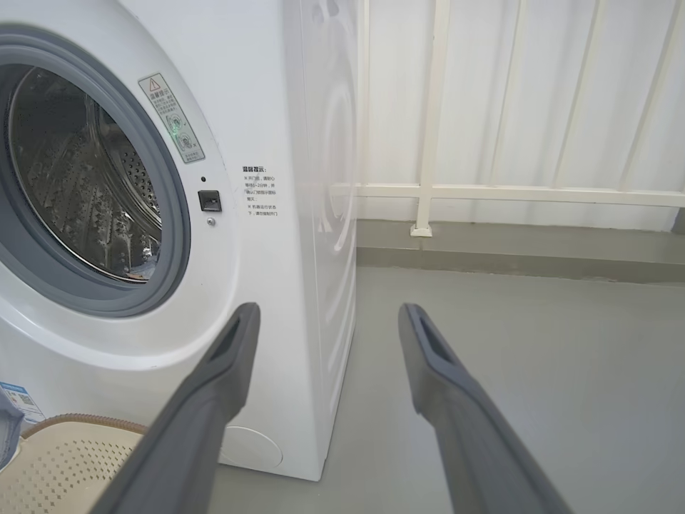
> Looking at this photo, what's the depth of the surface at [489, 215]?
Maybe 1197mm.
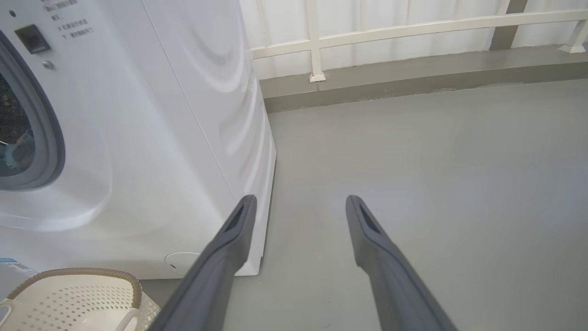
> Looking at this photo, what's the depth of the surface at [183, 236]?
Maybe 339mm.
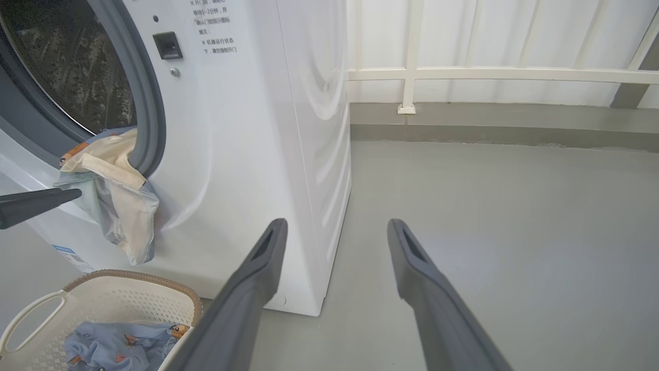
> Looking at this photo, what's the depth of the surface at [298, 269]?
Maybe 355mm.
